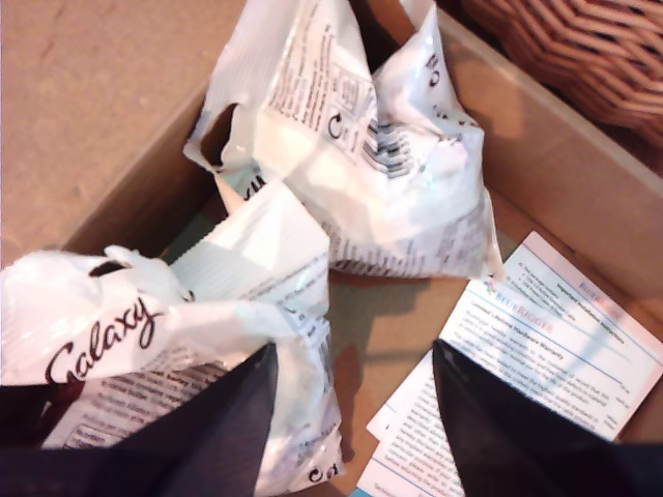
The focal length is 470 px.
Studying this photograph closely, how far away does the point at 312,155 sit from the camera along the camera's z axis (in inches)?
4.77

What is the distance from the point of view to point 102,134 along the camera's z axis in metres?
0.121

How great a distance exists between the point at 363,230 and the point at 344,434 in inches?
3.57

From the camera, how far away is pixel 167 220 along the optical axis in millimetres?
164

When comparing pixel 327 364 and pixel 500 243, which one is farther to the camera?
pixel 500 243

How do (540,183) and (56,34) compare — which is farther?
(540,183)

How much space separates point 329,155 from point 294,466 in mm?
89

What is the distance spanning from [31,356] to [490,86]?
0.146 meters

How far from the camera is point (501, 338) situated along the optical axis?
0.611ft

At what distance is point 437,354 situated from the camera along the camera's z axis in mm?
124

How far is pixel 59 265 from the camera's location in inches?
4.46

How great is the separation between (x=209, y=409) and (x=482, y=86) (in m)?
0.120

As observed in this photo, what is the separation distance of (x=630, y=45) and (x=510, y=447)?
13.2 centimetres

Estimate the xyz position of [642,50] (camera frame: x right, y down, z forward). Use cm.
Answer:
(9.4, -6.3, 14.5)

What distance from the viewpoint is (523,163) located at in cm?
16.6

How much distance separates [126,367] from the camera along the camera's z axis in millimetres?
112

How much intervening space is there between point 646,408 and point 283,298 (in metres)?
0.161

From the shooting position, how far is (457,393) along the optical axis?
10.9 cm

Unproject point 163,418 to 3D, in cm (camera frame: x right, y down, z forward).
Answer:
(-3.4, 3.2, 9.0)

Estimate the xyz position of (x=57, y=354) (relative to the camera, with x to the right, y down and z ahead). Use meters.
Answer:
(-0.068, 0.024, 0.114)

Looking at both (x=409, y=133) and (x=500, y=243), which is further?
(x=500, y=243)
